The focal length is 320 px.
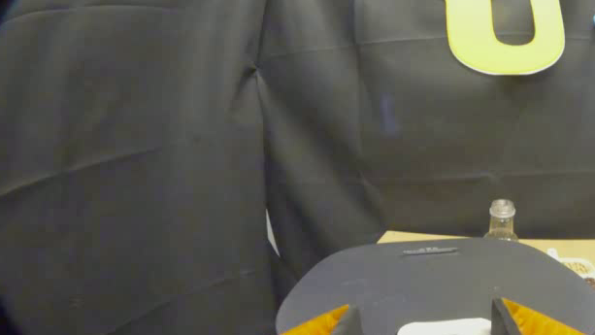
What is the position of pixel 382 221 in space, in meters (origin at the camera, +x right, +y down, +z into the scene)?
(0.245, 0.183, 0.875)

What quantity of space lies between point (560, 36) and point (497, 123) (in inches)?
13.09

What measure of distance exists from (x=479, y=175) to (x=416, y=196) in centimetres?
18.6

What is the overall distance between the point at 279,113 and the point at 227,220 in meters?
0.40

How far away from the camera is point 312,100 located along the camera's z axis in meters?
0.92

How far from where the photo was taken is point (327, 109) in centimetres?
90.0

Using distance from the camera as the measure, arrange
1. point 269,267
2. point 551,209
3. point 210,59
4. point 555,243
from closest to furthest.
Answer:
point 555,243 < point 551,209 < point 210,59 < point 269,267

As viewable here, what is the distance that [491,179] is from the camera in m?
0.68

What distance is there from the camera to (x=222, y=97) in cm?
86.7

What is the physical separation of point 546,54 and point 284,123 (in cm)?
79.5

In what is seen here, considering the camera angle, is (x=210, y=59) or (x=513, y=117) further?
(x=210, y=59)

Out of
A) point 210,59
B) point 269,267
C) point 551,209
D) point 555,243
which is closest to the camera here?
point 555,243

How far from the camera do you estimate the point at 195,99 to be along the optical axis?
0.81m

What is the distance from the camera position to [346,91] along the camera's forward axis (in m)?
0.86

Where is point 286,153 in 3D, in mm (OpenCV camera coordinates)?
(-35, -48, 992)

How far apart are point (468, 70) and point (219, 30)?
2.388ft

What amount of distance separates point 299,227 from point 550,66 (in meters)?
0.95

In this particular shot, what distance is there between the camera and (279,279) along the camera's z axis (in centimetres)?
102.0

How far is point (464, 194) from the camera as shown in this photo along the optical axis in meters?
0.73

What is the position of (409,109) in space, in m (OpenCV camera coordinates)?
(0.291, -0.178, 0.771)

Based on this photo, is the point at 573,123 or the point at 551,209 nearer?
the point at 573,123

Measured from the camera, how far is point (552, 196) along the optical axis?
591 millimetres

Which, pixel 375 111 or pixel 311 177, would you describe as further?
pixel 311 177
